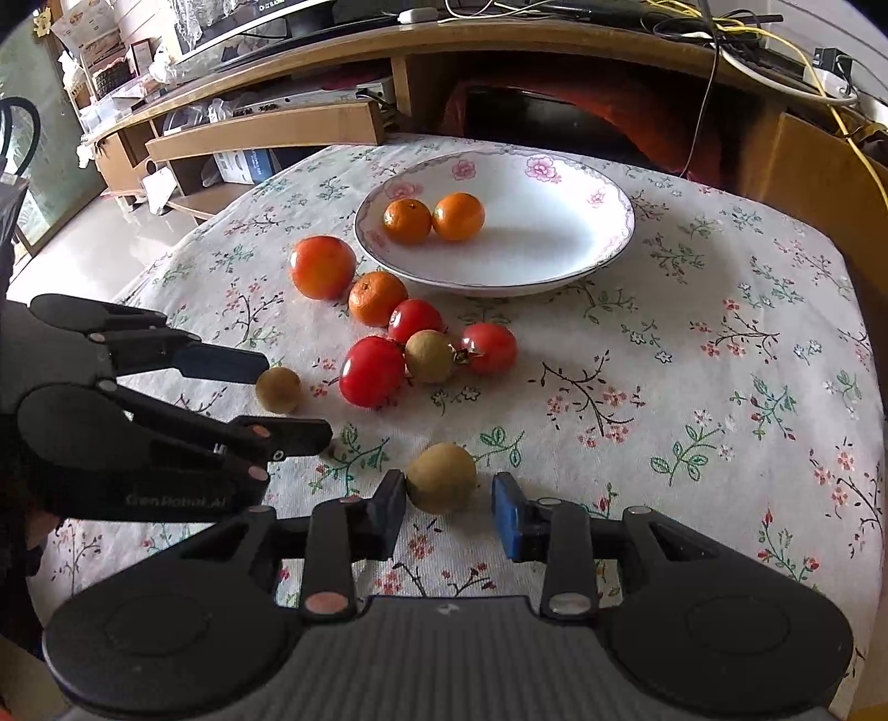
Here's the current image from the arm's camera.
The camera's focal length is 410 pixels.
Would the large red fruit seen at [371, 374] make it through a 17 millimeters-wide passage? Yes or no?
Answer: No.
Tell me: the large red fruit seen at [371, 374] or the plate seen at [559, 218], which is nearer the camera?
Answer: The large red fruit.
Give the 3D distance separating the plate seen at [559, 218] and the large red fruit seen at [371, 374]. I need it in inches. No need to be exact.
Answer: Roughly 7 inches.
